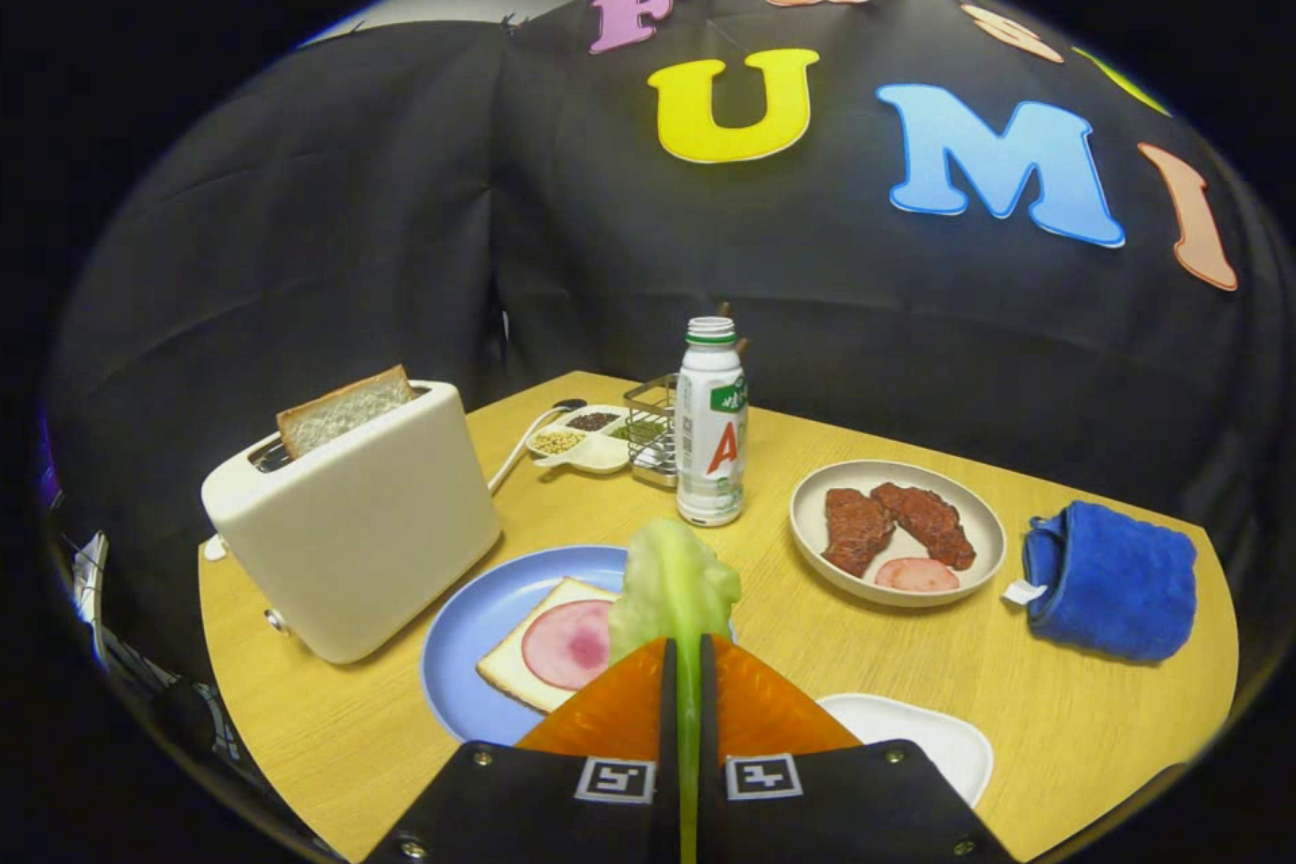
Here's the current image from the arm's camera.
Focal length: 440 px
Question: If the shallow beige dish near (868, 473) were slid sideways to the farther side edge of the photo, which edge would it reach, left or right?
Options: right | left
Answer: left

Question: If I put my fingers on the right side of the cream toaster, from the camera's view, are they between the cream toaster and the white bottle near (711, 379)?
Options: yes | no
Answer: yes

Question: Going from the bottom of the image toward the top, which do you get to later: the white bottle near (711, 379) or the cream toaster?
Options: the cream toaster | the white bottle
Answer: the white bottle

Question: Which side of centre, left or right, is the only one the cream toaster is absent from?
Options: left | right
Answer: right

